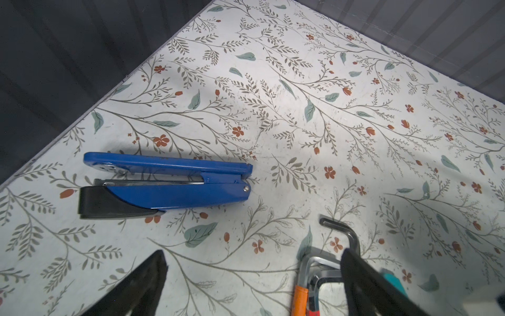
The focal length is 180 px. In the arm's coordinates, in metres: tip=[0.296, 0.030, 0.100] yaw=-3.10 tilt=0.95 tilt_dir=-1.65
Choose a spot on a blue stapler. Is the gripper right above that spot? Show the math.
Blue stapler: at (169, 186)
Going straight down, the gripper lands at: (236, 258)
Gap right in the image ≈ -0.066 m
Gap up in the image ≈ 0.056 m
Image right, in the arm's axes = (cos(yaw), sin(yaw)) = (cos(-3.10), sin(-3.10)) = (-0.999, -0.042)
Image up, in the arm's axes = (-sin(yaw), cos(yaw)) = (0.042, -0.999)
Move = gap right * image right + gap up * image up = -0.066 * (-0.999, -0.042) + 0.056 * (0.042, -0.999) = (0.068, -0.053) m
Target = tip + move = (0.296, 0.030) + (0.068, -0.053) = (0.364, -0.023) m
Distance to move = sqrt(0.068^2 + (-0.053)^2) = 0.086 m
Lined up (within 0.02 m)? 0.086 >= 0.02, so no
